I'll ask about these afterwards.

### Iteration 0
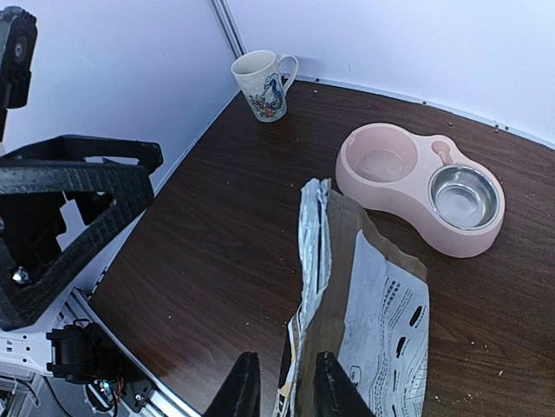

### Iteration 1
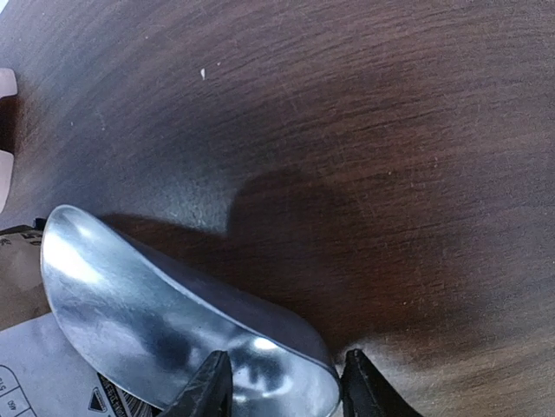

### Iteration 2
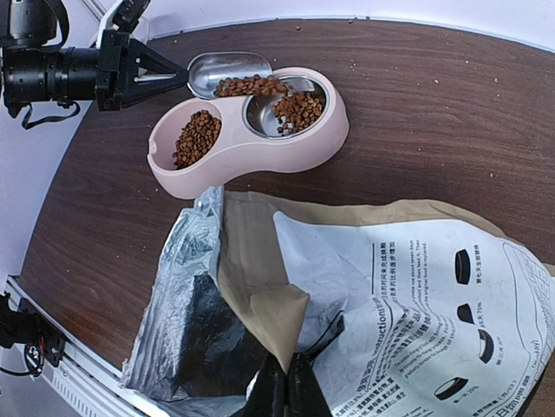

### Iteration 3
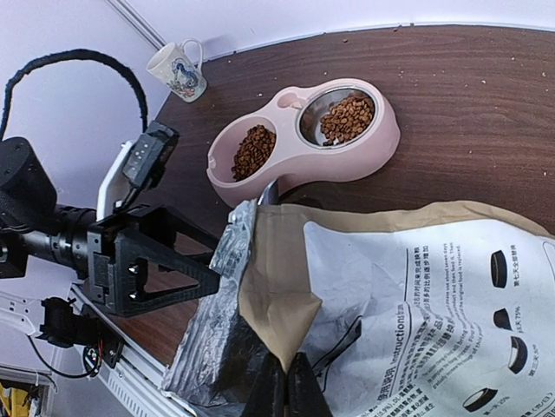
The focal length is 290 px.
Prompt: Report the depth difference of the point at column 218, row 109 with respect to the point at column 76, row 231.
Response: 413mm.

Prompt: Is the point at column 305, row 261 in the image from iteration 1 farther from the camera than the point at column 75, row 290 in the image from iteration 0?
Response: No.

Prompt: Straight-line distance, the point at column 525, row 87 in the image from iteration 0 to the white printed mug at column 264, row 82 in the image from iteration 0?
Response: 524mm.

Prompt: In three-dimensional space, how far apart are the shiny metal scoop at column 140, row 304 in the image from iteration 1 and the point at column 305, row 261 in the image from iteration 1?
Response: 62mm.

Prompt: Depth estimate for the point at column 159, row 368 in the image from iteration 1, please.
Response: 83mm.

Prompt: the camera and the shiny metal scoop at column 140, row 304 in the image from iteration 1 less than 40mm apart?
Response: No.

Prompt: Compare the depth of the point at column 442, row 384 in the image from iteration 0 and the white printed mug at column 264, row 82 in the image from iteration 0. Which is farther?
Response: The white printed mug at column 264, row 82 in the image from iteration 0.

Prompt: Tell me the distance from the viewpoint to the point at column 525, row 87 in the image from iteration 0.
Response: 402mm.

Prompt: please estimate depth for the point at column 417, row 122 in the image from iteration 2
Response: 371mm.

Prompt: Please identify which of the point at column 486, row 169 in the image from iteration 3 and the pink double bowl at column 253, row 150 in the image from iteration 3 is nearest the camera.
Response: The point at column 486, row 169 in the image from iteration 3.

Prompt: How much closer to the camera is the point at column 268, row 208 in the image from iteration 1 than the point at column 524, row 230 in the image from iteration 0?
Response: 260mm.

